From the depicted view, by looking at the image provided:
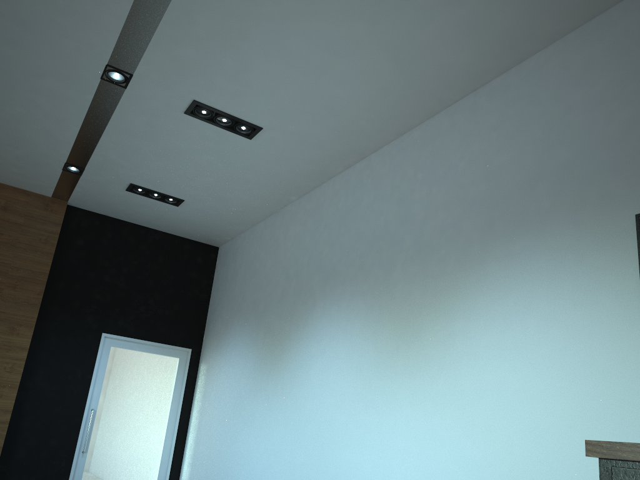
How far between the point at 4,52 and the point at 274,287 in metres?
3.33

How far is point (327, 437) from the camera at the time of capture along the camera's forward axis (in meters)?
4.61

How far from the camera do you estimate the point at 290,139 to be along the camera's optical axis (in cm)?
504

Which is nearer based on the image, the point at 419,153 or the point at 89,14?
the point at 89,14

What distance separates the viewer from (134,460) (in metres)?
7.03

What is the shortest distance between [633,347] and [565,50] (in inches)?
75.4

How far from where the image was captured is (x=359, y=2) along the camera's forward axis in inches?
134

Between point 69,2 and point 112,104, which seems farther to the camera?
point 112,104

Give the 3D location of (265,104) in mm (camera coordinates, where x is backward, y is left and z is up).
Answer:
(-4557, 445, 1324)

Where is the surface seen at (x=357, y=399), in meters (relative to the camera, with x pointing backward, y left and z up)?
(-4.39, -0.29, -1.06)

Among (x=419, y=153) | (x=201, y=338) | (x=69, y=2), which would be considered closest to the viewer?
(x=69, y=2)

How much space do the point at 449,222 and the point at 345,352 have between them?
146 centimetres

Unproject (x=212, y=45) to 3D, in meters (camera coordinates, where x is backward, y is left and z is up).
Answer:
(-3.93, 0.77, 1.56)

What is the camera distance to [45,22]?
3.89m

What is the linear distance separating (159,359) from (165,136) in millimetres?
3397

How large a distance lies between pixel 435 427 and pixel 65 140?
4447mm

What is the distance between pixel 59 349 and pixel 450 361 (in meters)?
5.17

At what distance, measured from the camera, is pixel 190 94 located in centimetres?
453

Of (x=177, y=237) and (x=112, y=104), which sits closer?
(x=112, y=104)

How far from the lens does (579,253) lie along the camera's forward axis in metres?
3.01

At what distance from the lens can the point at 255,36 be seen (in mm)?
3793

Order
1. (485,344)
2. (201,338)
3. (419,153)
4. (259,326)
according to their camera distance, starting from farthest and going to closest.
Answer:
(201,338), (259,326), (419,153), (485,344)

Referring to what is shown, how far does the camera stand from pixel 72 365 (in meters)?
6.85
